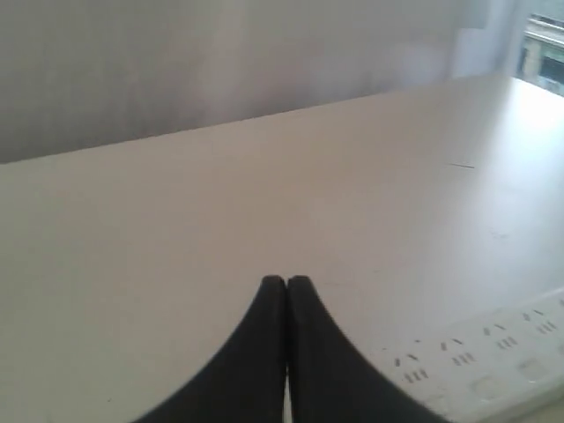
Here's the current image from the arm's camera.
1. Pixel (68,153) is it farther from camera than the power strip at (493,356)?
yes
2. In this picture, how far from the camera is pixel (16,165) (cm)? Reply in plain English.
Somewhere near 63.2cm.
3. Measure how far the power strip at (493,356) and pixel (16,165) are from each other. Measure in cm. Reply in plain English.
Close to 64.2cm.
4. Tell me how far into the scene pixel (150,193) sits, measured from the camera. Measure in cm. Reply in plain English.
I'd say 56.7cm.
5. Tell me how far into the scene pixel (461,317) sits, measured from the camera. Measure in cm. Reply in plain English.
I'd estimate 39.0cm.
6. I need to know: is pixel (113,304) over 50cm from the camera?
no
